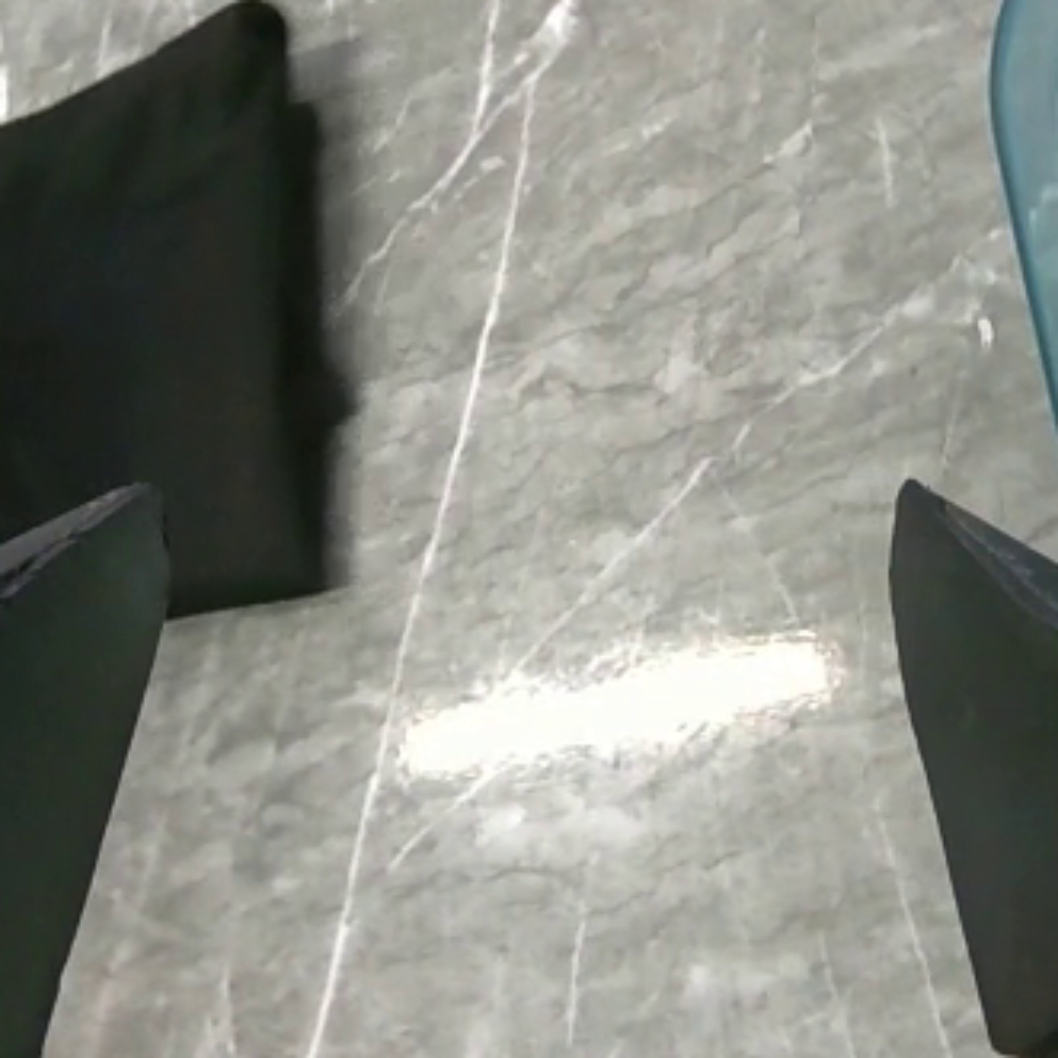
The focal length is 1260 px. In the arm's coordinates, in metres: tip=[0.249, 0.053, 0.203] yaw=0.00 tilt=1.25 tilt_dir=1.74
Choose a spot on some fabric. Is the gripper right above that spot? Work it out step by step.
Fabric: pixel (81, 279)
Spot straight below the gripper: (908, 676)
Gap right in the image ≈ -0.299 m
Gap up in the image ≈ 0.158 m
Image right, in the arm's axes = (cos(yaw), sin(yaw)) = (cos(0.00), sin(0.00)) = (1.000, 0.000)
Image up, in the arm's axes = (-sin(yaw), cos(yaw)) = (0.000, 1.000)
Move = gap right · image right + gap up · image up = -0.299 · (1.000, 0.000) + 0.158 · (0.000, 1.000) = (-0.299, 0.158) m
Goal = tip + move = (0.249, 0.053) + (-0.299, 0.158) = (-0.050, 0.211) m
Length of the move = √((-0.299)² + 0.158²) = 0.338 m
Lined up (within 0.02 m)? 0.338 ≥ 0.02, so no
